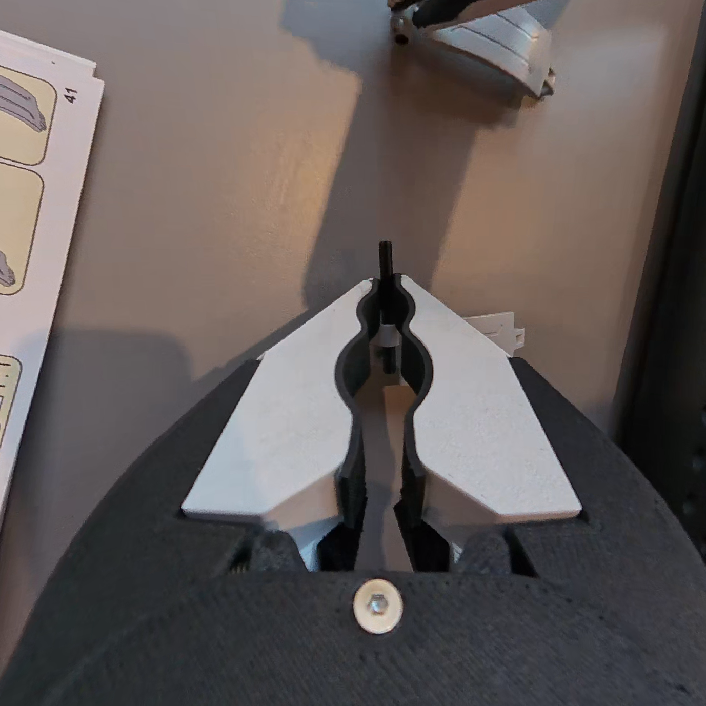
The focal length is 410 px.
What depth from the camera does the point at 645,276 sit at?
0.190m

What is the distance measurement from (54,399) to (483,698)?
0.460 feet

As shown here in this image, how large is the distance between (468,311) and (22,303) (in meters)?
0.150

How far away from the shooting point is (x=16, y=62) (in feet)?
0.385

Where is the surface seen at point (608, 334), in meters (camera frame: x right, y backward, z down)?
(0.126, -0.190, -0.010)

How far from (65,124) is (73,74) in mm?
15

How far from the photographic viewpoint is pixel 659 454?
0.607 feet

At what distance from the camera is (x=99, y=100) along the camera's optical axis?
0.406 ft

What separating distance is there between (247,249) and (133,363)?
0.168 feet

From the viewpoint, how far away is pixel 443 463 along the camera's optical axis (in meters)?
0.072

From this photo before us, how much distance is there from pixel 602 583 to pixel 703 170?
20.5 cm

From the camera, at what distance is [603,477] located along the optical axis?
6.8cm

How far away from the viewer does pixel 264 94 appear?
0.135m

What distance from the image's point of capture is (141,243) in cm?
13.5

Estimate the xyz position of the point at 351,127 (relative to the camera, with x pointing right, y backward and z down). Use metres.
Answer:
(0.000, -0.143, -0.083)

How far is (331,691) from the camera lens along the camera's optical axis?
0.155ft

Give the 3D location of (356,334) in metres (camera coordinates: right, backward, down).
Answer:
(0.001, -0.104, -0.006)
